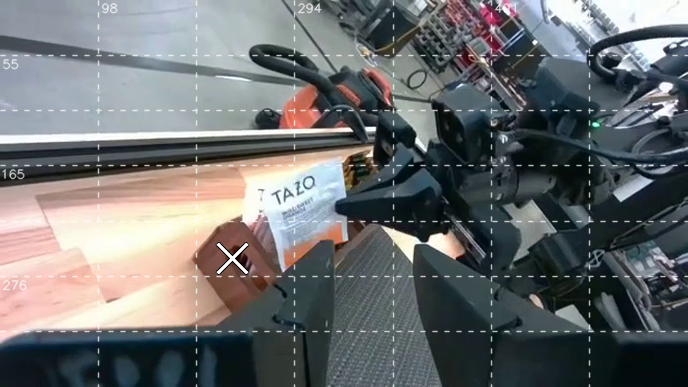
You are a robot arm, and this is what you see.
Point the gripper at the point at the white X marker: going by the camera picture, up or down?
down

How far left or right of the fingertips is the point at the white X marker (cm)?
9.8 cm left

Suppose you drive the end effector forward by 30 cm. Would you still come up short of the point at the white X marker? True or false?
false

